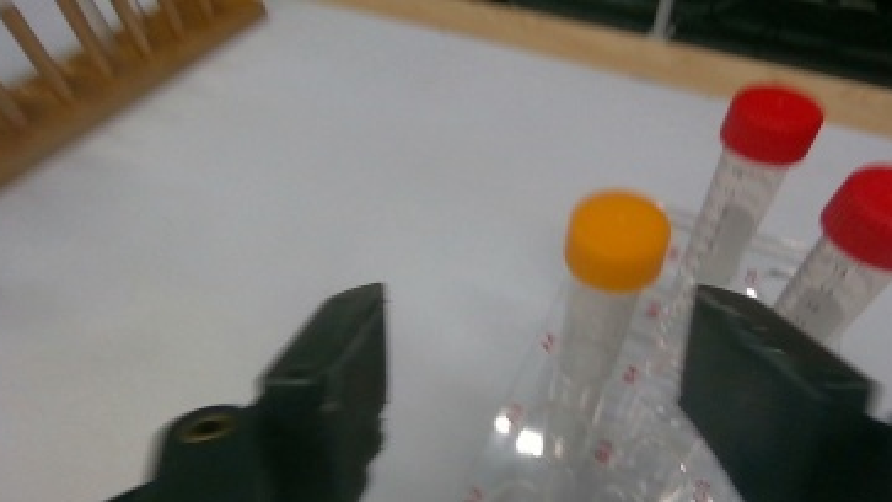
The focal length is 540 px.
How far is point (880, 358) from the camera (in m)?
0.229
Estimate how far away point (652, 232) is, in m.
0.108
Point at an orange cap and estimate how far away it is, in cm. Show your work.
Location: (620, 230)
Edges: (567, 228), (665, 253)
Span in the image = √((665 − 567)² + (253 − 228)²) = 101 px
Real span ≈ 2.0 cm
Depth = focal length × real span / span in the image = 540 × 2.0 / 101 = 10.7 cm
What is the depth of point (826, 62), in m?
1.504
